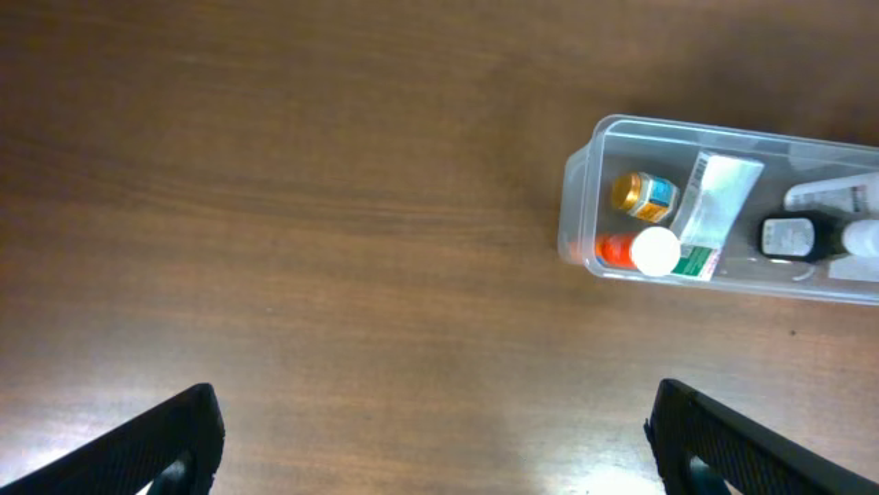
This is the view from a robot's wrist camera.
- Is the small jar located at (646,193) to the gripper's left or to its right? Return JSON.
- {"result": "right"}
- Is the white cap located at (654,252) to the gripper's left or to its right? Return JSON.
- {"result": "right"}
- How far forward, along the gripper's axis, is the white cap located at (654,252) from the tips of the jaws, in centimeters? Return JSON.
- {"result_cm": 21.4}
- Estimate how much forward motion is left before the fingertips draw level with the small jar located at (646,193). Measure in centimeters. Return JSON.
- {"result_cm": 32.6}
